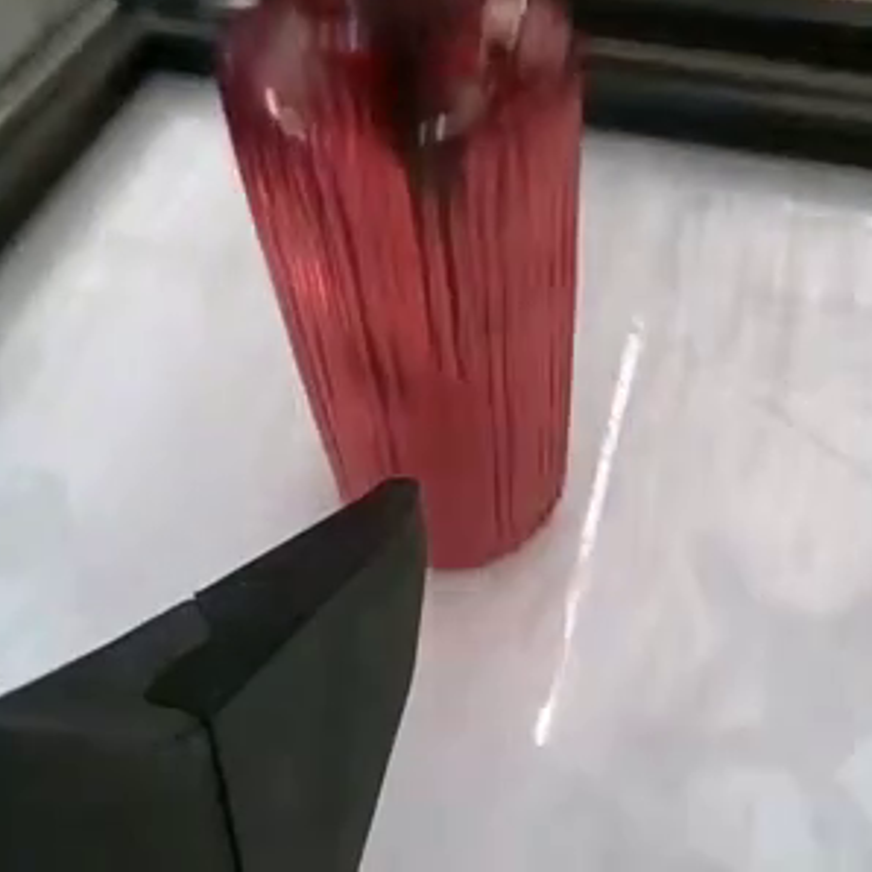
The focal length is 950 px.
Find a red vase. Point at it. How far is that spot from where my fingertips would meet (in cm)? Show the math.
Where the fingertips would meet: at (669, 520), depth ≈ 11.0 cm
Red vase: at (402, 62), depth ≈ 12.0 cm
Forward = object depth − fingertip depth = 12.0 − 11.0 = 1.0 cm
Right of the fingertips ≈ -3.3 cm
Down from the fingertips ≈ -5.6 cm
Total distance = √(forward² + right² + down²) = √(1.0² + (-3.3)² + (-5.6)²) = 6.6 cm
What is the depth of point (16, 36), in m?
1.767
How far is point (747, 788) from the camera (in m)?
0.176
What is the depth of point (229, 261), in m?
0.259
